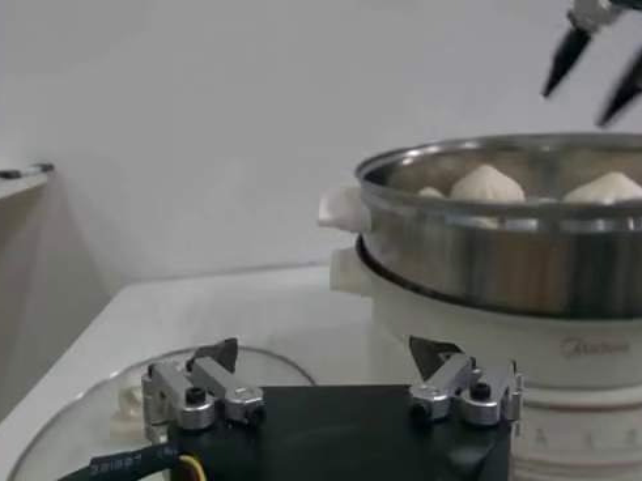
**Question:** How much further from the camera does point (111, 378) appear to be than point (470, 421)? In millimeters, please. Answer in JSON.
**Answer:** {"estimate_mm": 332}

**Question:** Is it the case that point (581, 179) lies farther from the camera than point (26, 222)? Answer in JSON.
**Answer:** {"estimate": false}

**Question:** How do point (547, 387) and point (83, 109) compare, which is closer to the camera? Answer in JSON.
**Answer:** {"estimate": "point (547, 387)"}

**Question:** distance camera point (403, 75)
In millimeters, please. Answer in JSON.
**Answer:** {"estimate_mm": 657}

